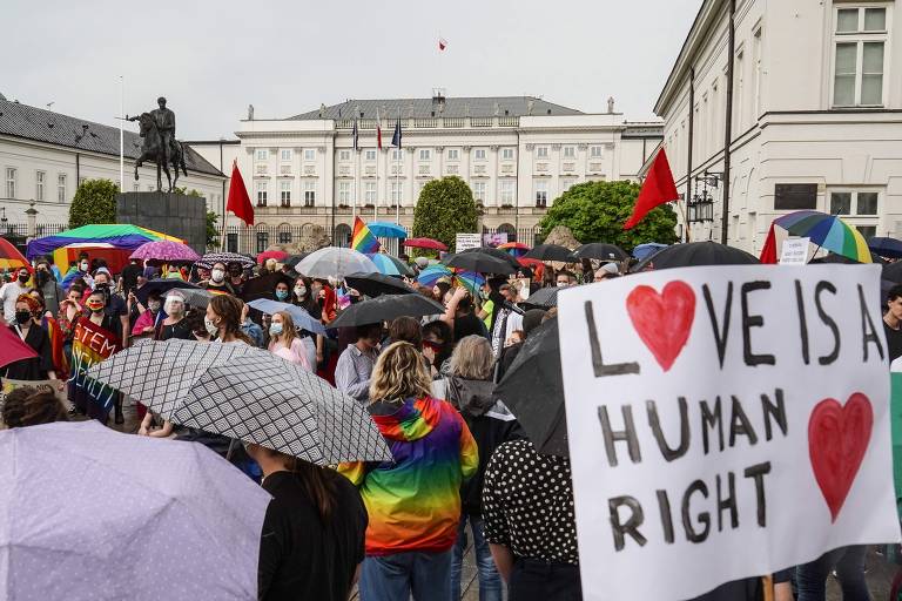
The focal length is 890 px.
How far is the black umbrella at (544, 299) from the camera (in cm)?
907.8
